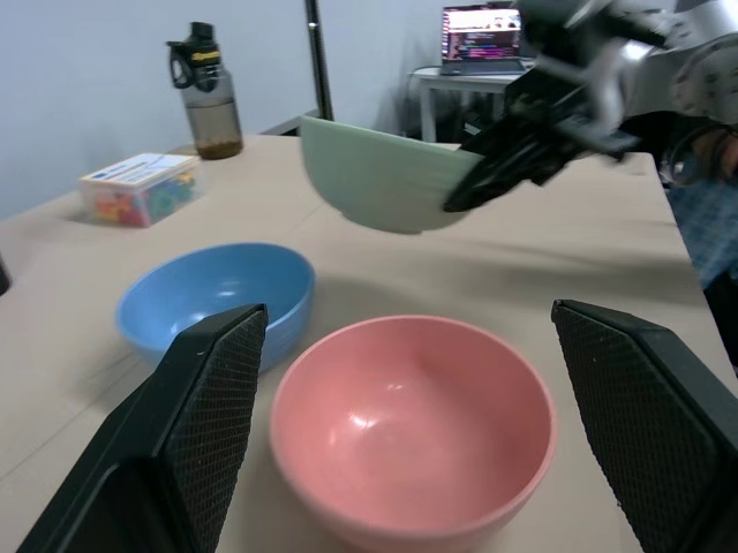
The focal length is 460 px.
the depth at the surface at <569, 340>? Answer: Roughly 9.6 cm from the viewpoint.
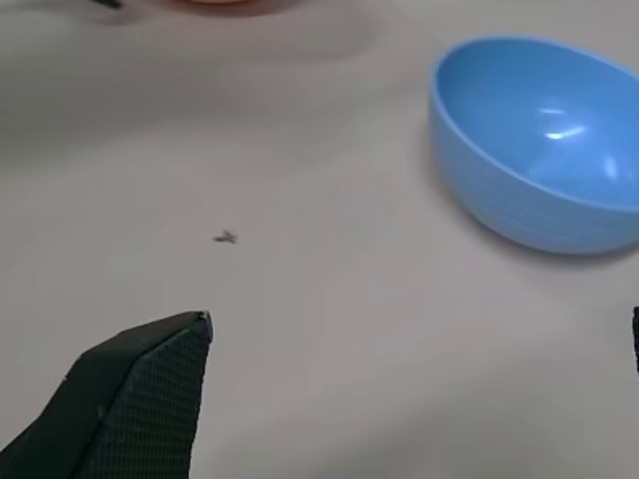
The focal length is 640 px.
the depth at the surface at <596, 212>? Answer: Roughly 25.1 cm from the viewpoint.
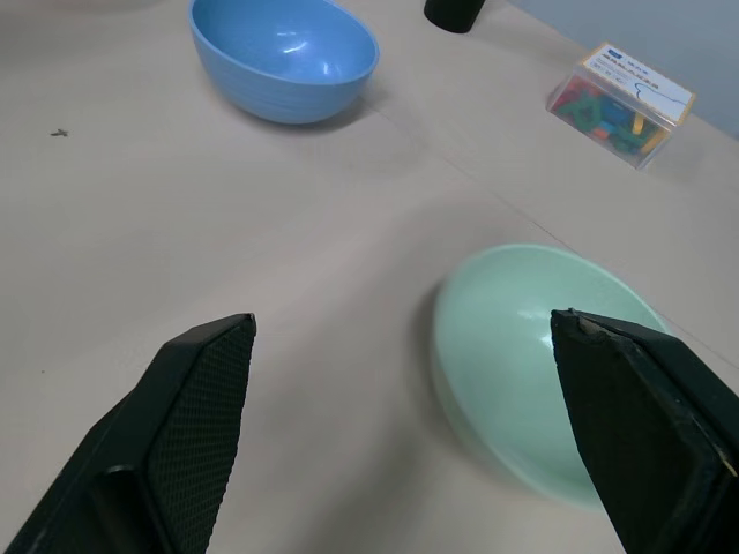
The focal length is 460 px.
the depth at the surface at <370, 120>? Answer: Roughly 38.0 cm from the viewpoint.
